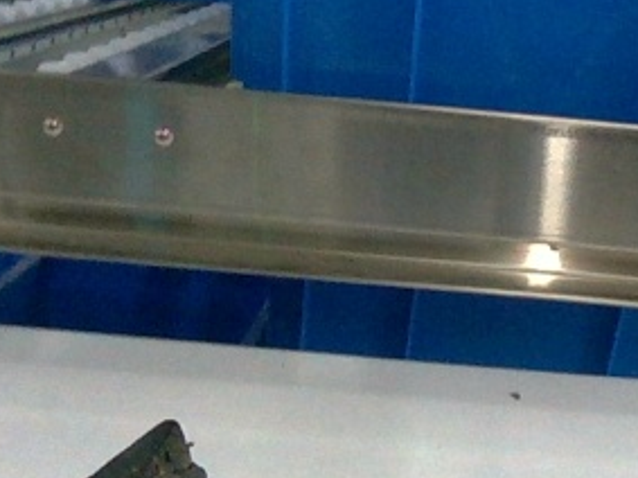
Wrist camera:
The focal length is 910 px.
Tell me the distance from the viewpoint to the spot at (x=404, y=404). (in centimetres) 52.4 centimetres
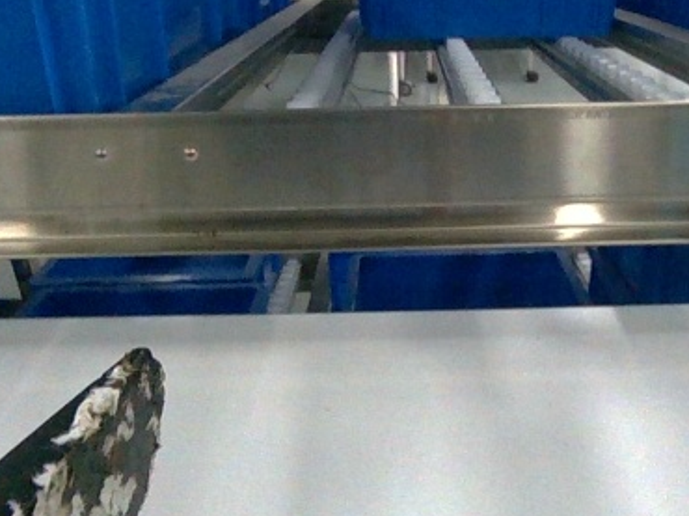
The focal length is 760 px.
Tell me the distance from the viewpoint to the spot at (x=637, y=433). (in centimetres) 46.1 centimetres
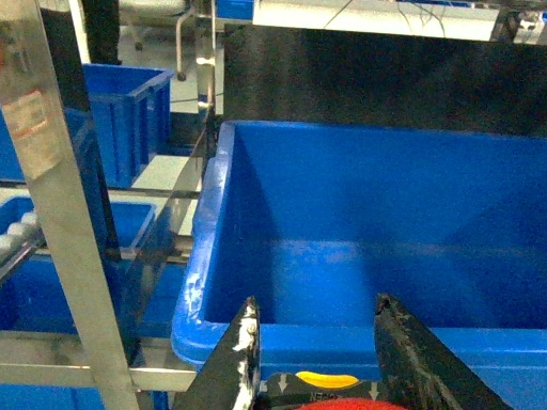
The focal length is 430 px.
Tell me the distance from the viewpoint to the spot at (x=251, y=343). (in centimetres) 7.9 centimetres
